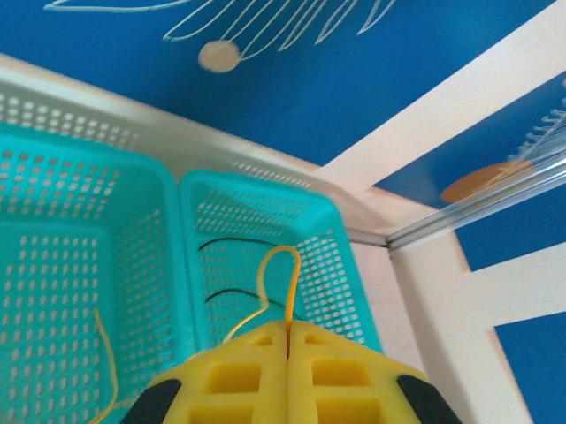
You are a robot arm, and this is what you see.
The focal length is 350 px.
From the camera, how far is the surface at <469, 327>? Use m. Roughly is fine.
Approx. 0.71 meters

How far does the surface at <340, 339> lie from the point of view of this shot? Use m. Roughly is fine.
Approx. 0.08 meters

Give the depth of the surface at <471, 278> relative to the camera. Use m. Roughly is fine.
Approx. 0.72 meters

For my depth test, please say which of the surface at <258, 289> and the surface at <393, 284> is the farther object.
The surface at <393, 284>

Does the surface at <179, 12> appear deeper in the image than the surface at <129, 289>? Reply YES or NO.
NO

I'm wondering how far the surface at <471, 278> is from the surface at <469, 327>. Use m. Roughly is fine.
Approx. 0.10 meters

